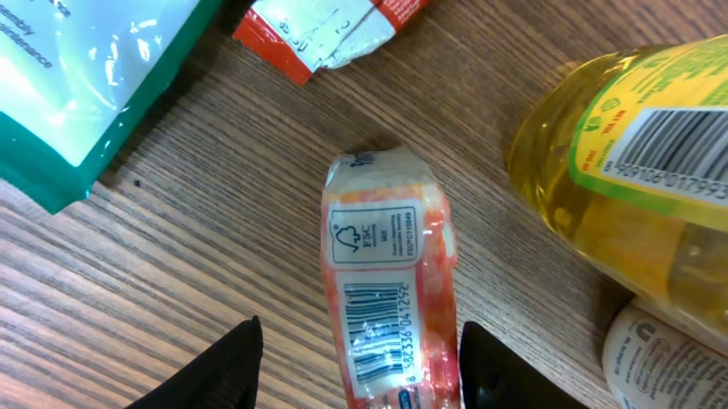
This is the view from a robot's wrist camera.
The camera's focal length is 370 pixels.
The gripper is lined up with the package at (388,240) once it moves 1 cm to the right and 3 cm up.
